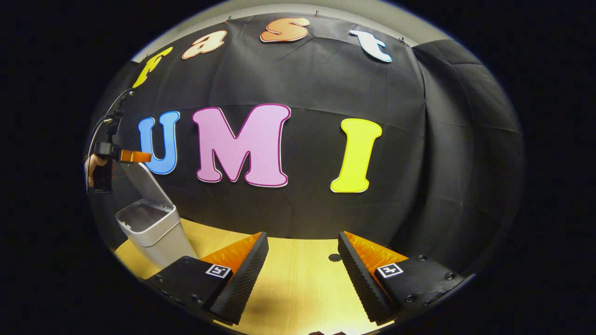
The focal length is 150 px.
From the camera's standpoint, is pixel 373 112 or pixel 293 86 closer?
pixel 293 86

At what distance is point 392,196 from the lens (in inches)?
21.95

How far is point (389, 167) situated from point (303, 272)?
564mm

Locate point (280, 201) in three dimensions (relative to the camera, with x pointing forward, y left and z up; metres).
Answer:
(0.528, 0.072, -0.124)

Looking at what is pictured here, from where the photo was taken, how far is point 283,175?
490mm

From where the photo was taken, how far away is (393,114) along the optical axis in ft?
1.504

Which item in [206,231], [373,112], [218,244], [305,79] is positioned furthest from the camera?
[206,231]

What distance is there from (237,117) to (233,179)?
0.790ft

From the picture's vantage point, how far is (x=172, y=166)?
442 mm

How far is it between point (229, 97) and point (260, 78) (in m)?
0.125

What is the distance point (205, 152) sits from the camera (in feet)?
1.448

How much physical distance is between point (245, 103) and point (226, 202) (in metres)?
0.420

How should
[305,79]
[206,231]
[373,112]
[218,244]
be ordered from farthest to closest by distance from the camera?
1. [206,231]
2. [218,244]
3. [373,112]
4. [305,79]

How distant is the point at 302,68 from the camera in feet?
1.282

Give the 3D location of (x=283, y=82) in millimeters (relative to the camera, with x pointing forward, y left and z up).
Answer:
(401, 54, 332)

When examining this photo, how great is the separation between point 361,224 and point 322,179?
12.51 inches

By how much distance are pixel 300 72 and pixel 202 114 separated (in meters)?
0.376

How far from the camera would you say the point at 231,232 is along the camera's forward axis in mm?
594

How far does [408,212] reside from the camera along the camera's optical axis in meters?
0.598

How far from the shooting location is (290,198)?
52.4 cm

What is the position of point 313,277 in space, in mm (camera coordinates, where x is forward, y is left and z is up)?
(388, -48, -415)

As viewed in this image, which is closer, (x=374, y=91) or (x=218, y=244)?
(x=374, y=91)

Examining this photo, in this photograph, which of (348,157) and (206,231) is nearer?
(348,157)
